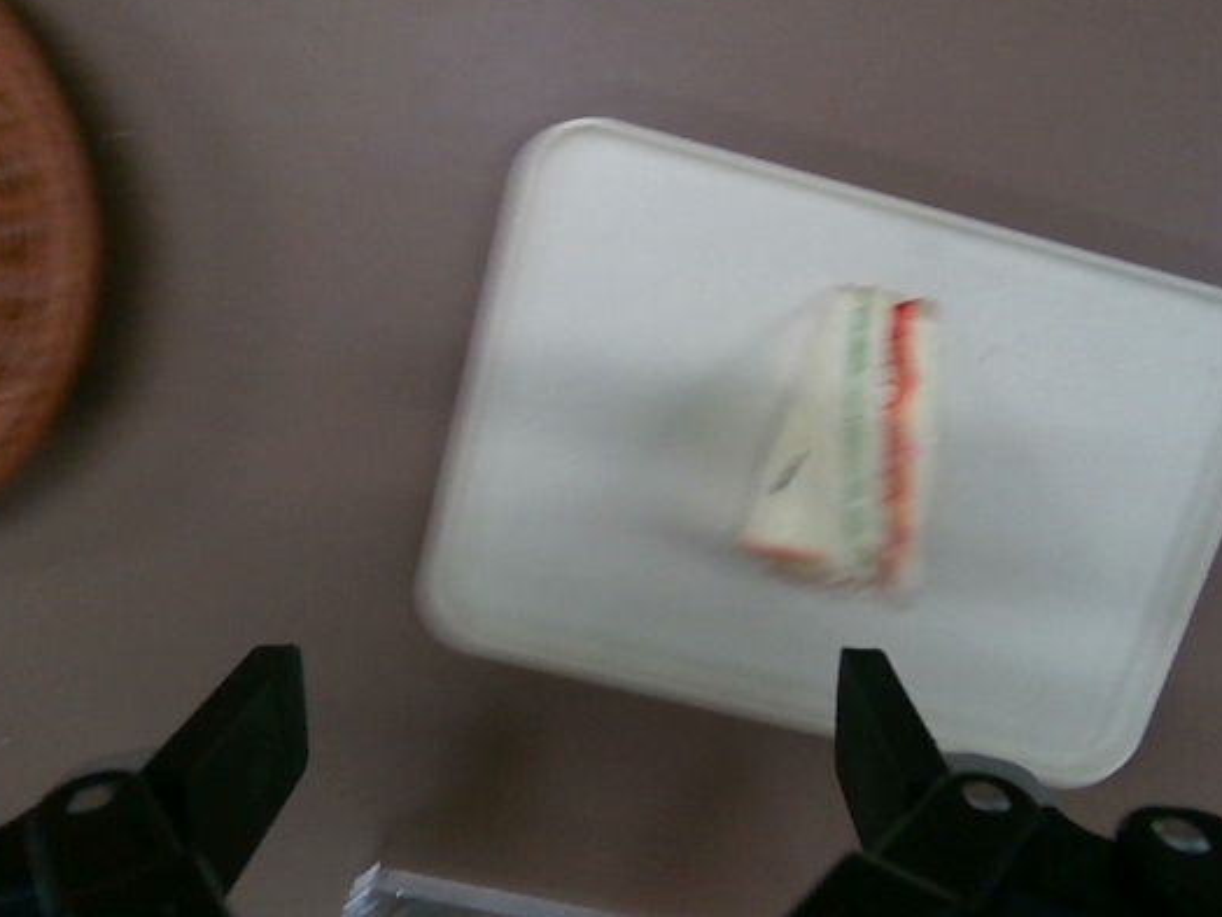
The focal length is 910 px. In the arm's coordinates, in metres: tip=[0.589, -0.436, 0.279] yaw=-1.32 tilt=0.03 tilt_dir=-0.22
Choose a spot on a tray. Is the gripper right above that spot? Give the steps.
Tray: pixel (619, 383)
Where the gripper would land: (609, 396)
Error right in the image ≈ 0.005 m
Error up in the image ≈ 0.007 m
Image right, in the arm's axes = (cos(yaw), sin(yaw)) = (cos(-1.32), sin(-1.32)) = (0.248, -0.969)
Image up, in the arm's axes = (-sin(yaw), cos(yaw)) = (0.969, 0.248)
Move = error right × image right + error up × image up = 0.005 × (0.248, -0.969) + 0.007 × (0.969, 0.248) = (0.008, -0.003) m
Target = tip + move = (0.589, -0.436) + (0.008, -0.003) = (0.597, -0.439) m
Distance to move = √(0.008² + (-0.003)²) = 0.009 m
Lined up (within 0.02 m)? 0.009 < 0.02, so yes
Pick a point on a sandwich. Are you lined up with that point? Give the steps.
Sandwich: pixel (850, 453)
Where the gripper would land: (609, 396)
Error right in the image ≈ 0.117 m
Error up in the image ≈ -0.029 m
Image right, in the arm's axes = (cos(yaw), sin(yaw)) = (cos(-1.32), sin(-1.32)) = (0.248, -0.969)
Image up, in the arm's axes = (-sin(yaw), cos(yaw)) = (0.969, 0.248)
Move = error right × image right + error up × image up = 0.117 × (0.248, -0.969) + (-0.029) × (0.969, 0.248) = (0.001, -0.121) m
Target = tip + move = (0.589, -0.436) + (0.001, -0.121) = (0.590, -0.557) m
Distance to move = √(0.001² + (-0.121)²) = 0.121 m
Lined up (within 0.02 m)? 0.121 ≥ 0.02, so no
